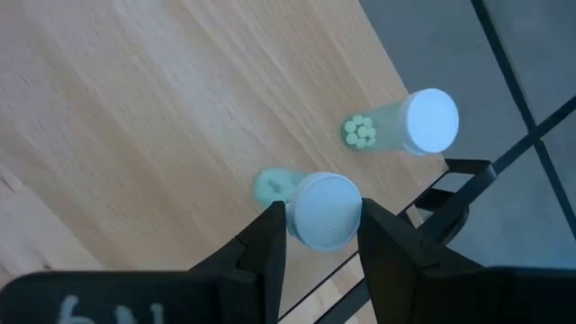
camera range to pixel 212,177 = 151 mm
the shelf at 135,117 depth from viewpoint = 139 mm
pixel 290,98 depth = 162 mm
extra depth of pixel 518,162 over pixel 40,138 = 1312 mm
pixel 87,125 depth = 134 mm
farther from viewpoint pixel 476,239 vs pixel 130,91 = pixel 476,239
